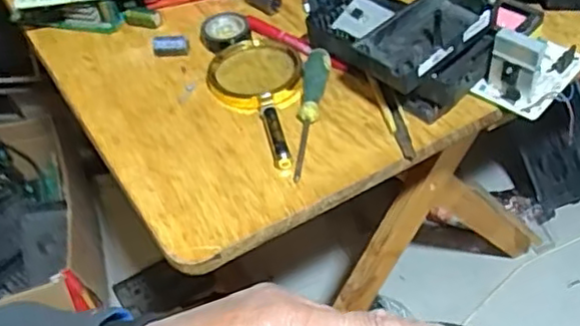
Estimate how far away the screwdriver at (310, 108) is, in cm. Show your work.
Edge pixels: (320, 49), (293, 180)
Real size across the view: about 12.2 cm
Size in the image = sqrt((320 - 293)^2 + (180 - 49)^2) = 134 px
Focal length: about 640 px
Depth = focal length * real size / size in the image = 640 * 12.2 / 134 = 58.3 cm
